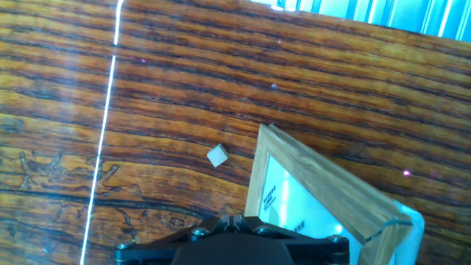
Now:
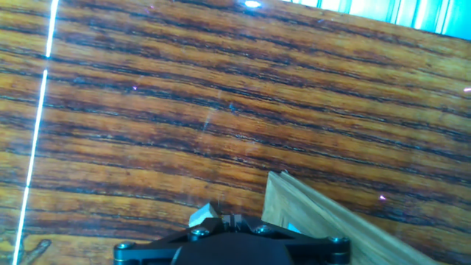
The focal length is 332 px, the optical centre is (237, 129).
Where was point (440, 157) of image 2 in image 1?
[385, 116]
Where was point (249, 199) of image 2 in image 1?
[247, 143]
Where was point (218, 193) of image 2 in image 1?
[226, 137]
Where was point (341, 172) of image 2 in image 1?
[312, 125]
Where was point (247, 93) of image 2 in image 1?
[247, 70]
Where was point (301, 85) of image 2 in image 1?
[284, 64]
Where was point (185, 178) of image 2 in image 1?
[204, 127]
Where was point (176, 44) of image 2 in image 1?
[199, 36]
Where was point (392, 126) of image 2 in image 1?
[349, 93]
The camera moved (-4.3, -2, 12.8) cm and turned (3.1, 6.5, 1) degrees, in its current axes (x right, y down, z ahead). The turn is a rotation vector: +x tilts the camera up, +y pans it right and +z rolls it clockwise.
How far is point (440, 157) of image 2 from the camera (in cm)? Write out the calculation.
In image 1: (385, 116)
Lens distortion: small
Without the rotation = (385, 116) rotated by (-3.1, -6.5, -1) degrees = (342, 132)
Disparity in x = 342 − 440 = -98 px
Pixels from centre = 342 − 237 = 105 px
Depth = (focal length × move right − pixels from centre × move ahead) ÷ disparity = (332 × (-4.3) − 105 × 12.8) ÷ (-98) = (-1427.6 − 1344) ÷ (-98) = -2771.6 ÷ (-98) = 28.3 cm
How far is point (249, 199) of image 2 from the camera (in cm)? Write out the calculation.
In image 1: (247, 143)
Lens distortion: small
Without the rotation = (247, 143) rotated by (-3.1, -6.5, -1) degrees = (210, 161)
Disparity in x = 210 − 249 = -39 px
Pixels from centre = 210 − 237 = -27 px
Depth = (focal length × move right − pixels from centre × move ahead) ÷ disparity = (332 × (-4.3) − (-27) × 12.8) ÷ (-39) = (-1427.6 − (-345.6)) ÷ (-39) = -1082 ÷ (-39) = 27.7 cm
